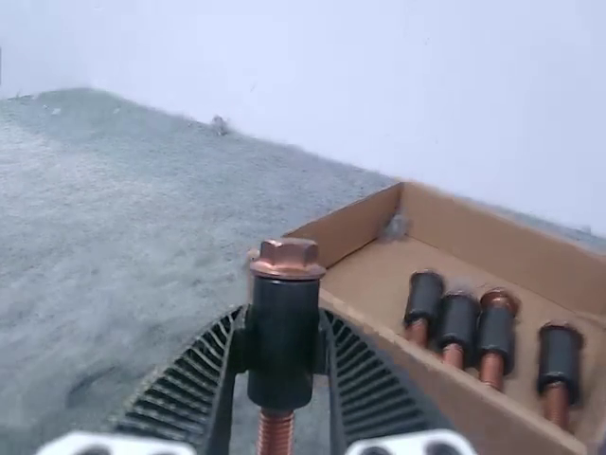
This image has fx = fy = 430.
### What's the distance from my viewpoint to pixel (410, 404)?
approximately 8.5 cm

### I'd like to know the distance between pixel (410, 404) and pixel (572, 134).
approximately 36.8 cm

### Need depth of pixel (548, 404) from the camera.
approximately 19.2 cm

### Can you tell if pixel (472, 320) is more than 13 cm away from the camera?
yes

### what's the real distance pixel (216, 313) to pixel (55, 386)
approximately 7.9 cm

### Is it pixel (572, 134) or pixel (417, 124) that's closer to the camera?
pixel (572, 134)

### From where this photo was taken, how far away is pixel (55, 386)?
approximately 17.9 cm

